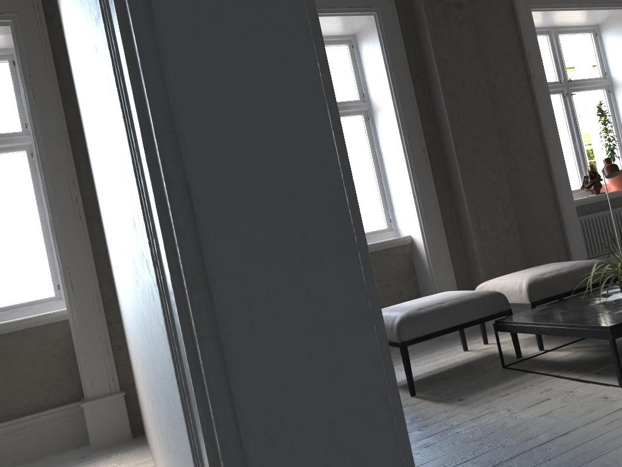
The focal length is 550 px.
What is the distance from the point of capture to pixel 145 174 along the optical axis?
0.68m

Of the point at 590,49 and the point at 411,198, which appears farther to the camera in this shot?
the point at 590,49

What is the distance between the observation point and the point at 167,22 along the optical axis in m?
0.57

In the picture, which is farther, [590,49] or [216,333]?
[590,49]

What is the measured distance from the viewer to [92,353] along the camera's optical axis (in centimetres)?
358

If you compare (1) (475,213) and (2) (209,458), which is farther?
(1) (475,213)

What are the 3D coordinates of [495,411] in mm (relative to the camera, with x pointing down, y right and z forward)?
(851, 883, 2607)

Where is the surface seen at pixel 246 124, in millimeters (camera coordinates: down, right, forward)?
(-115, -68, 592)

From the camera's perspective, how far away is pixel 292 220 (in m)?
0.60

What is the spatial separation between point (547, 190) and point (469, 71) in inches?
53.9

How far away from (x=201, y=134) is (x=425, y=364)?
11.6ft

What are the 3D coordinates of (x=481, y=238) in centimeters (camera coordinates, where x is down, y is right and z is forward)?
(4, 141, 452)

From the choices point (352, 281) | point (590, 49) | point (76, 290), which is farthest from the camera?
point (590, 49)

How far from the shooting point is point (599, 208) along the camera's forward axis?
5.58 meters

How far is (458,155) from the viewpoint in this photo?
14.9 ft

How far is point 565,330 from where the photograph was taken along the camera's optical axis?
2781mm

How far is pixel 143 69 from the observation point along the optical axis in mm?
577

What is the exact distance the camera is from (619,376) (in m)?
2.53

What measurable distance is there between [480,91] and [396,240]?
147 cm

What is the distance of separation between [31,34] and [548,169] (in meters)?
4.34

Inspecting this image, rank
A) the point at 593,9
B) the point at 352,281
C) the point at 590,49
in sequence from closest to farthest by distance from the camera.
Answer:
the point at 352,281 < the point at 593,9 < the point at 590,49

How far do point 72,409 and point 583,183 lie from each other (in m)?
5.07

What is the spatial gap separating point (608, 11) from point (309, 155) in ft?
20.9
